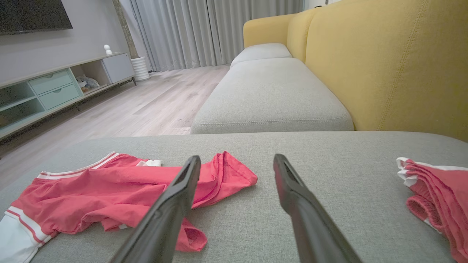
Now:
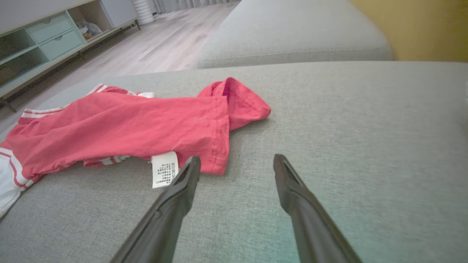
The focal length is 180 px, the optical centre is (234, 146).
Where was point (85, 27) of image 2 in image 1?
[84, 82]
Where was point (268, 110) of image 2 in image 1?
[255, 178]
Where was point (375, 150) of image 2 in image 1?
[337, 213]
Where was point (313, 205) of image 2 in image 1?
on the gripper
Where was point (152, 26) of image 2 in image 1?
[147, 82]
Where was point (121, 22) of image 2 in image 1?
[118, 78]
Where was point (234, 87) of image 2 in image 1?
[228, 159]
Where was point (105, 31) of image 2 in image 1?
[103, 86]
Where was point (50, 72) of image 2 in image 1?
[42, 120]
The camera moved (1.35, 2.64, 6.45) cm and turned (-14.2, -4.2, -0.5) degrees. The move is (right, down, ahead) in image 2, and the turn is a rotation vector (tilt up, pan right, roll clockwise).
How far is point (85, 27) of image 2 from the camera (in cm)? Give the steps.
Match in image 1: (84, 82)
Lens distortion: too large to triangulate
Depth by eye: about 196.4 cm
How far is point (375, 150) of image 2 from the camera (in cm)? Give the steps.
Match in image 1: (337, 213)
Lens distortion: small
With the camera's turn undone = (337, 213) rotated by (14.2, 4.2, 0.5) degrees = (348, 168)
Parallax in x = 348 - 375 = -27 px
Pixels from centre = 348 - 234 = 114 px
Depth = (focal length * move right - pixels from centre * move ahead) / parallax = (180 * 1.35 - 114 * 6.45) / (-27) = (243 - 735.3) / (-27) = -492.3 / (-27) = 18.2 cm
